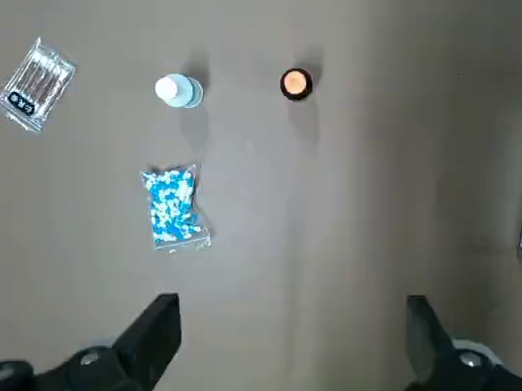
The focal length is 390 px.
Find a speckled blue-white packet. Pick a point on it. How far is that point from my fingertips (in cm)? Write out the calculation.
Where the fingertips would meet: pixel (295, 301), depth ~ 15.6 cm
Speckled blue-white packet: pixel (178, 226), depth ~ 63.1 cm
Ahead = object depth - fingertip depth = 63.1 - 15.6 = 47.5 cm
Right of the fingertips ~ -21.7 cm
Down from the fingertips ~ 3.1 cm
Straight-line distance = sqrt(ahead**2 + right**2 + down**2) = sqrt(47.5**2 + (-21.7)**2 + 3.1**2) = 52.3 cm
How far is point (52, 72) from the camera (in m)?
0.597
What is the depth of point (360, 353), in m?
0.676
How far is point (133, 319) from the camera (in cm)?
66.2
